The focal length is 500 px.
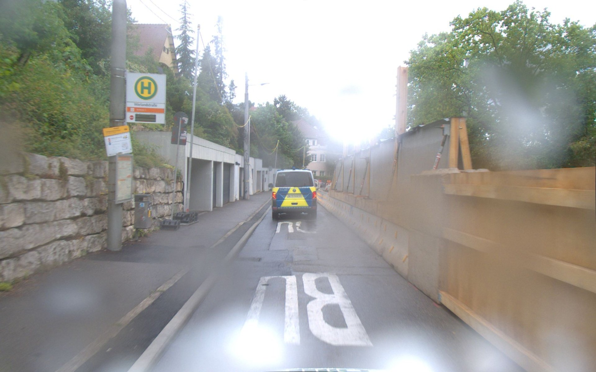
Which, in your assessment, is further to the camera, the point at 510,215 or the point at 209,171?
the point at 209,171

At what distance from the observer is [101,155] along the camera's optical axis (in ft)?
35.8

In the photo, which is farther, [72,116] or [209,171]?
[209,171]

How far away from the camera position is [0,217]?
6.37m

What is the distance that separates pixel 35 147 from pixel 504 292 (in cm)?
736

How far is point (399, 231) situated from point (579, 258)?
5831mm

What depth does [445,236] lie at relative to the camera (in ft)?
20.8

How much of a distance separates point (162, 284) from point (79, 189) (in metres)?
3.39

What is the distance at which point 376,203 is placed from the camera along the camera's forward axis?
40.9 ft

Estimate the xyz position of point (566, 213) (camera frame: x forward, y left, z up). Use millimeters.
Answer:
(3846, -2025, -221)

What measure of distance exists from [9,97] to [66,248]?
2.57 meters

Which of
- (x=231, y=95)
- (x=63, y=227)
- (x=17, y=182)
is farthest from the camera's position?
(x=231, y=95)

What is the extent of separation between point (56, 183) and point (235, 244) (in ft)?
13.1

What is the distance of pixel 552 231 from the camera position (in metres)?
3.98

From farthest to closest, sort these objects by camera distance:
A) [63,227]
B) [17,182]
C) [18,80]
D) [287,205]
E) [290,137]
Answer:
[290,137], [287,205], [18,80], [63,227], [17,182]

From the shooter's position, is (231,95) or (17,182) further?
(231,95)

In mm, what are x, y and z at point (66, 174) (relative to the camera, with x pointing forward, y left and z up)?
(8428, 3981, 133)

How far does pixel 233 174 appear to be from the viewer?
3180 centimetres

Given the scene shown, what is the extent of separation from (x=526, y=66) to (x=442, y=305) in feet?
90.9

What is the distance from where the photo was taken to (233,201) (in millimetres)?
30136

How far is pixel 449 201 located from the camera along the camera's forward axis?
20.7ft

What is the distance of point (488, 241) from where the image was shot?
5.02 meters

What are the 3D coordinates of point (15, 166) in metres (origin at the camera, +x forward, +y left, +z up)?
(6.91, 3.95, 0.22)
